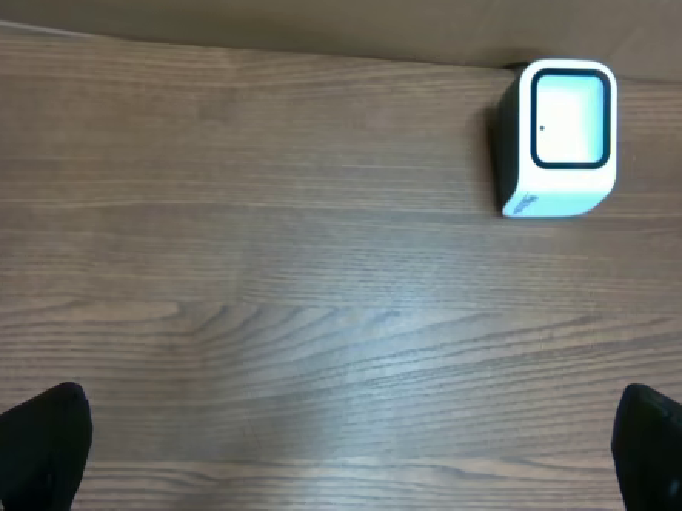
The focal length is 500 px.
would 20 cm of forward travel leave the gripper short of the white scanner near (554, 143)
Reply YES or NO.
YES

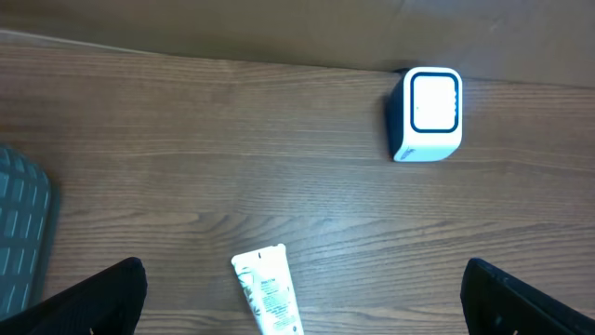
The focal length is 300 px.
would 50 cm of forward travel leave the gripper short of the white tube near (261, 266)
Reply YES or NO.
NO

